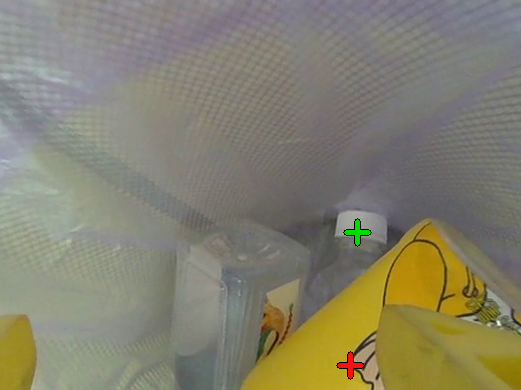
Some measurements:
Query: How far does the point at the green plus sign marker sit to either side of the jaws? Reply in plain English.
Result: The left-right offset of the point at the green plus sign marker with respect to the end effector is 3.8 inches to the right.
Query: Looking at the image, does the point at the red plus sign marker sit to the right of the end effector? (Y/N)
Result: Y.
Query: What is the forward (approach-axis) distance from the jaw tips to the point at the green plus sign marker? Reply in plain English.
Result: Moving straight along its axis, the tool tip reaches the level of the point at the green plus sign marker after 6.6 inches.
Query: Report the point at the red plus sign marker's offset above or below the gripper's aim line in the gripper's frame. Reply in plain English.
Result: Viewed through the wrist-mounted camera, the point at the red plus sign marker is displaced vertically from the gripper's boresight by 2.9 inches down.
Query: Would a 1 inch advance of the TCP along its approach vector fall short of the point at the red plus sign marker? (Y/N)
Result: Y.
